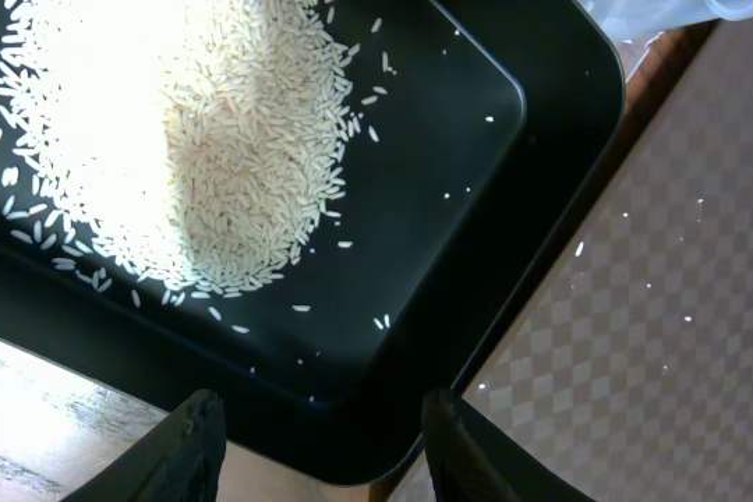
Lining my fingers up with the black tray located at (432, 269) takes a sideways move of five centimetres to the right.
